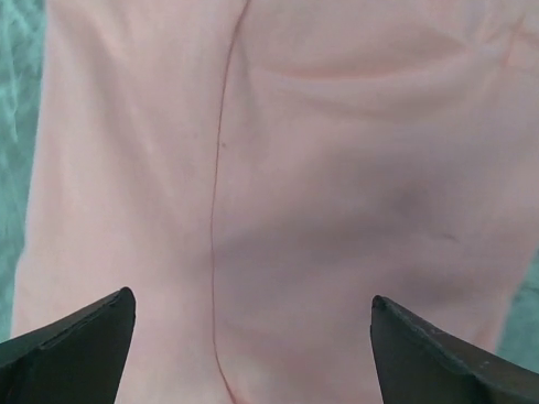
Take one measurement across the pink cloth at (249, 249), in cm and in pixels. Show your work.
True span ≈ 25.1 cm
Edge pixels: (25, 249), (536, 249)
Span in pixels = 536 - 25 = 511 px
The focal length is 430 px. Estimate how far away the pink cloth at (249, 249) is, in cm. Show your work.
Distance from the camera = focal length × true span / span in pixels = 430 × 25.1 / 511 = 21.1 cm
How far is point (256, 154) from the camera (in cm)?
20.6
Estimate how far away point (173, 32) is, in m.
0.201
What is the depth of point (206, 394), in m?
0.219
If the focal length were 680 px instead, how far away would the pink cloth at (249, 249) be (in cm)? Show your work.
Distance from the camera = focal length × true span / span in pixels = 680 × 25.1 / 511 = 33.4 cm
